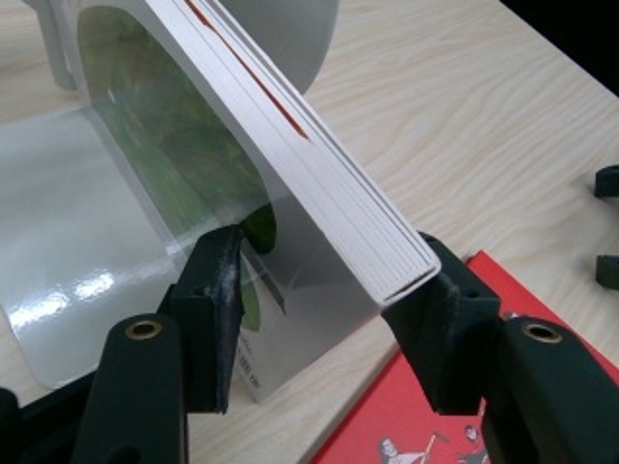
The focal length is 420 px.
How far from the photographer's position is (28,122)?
20.9 centimetres

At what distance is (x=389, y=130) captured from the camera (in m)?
0.29

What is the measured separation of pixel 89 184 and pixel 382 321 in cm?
16.1

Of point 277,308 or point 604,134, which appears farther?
point 604,134

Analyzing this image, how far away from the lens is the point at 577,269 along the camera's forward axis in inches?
10.96

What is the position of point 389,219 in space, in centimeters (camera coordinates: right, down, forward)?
(1.5, -0.2, 8.2)

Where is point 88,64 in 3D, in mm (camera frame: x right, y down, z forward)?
(-96, -73, 175)

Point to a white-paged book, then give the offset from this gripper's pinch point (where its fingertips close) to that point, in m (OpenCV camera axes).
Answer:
[304,165], offset (-0.002, -0.021, -0.031)

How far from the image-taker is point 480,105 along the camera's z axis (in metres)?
0.34

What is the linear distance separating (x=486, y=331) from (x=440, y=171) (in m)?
0.23

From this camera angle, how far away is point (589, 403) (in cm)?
5.6

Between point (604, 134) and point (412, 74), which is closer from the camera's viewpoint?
point (412, 74)

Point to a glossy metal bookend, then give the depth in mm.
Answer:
[53, 213], 188 mm

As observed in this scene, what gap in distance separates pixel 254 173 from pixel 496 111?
31.3cm

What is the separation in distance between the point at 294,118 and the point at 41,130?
0.18 m

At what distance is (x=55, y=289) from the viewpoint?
0.563ft

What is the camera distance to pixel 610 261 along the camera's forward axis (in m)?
0.26

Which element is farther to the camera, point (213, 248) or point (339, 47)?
point (339, 47)

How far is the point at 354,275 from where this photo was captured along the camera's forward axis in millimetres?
75
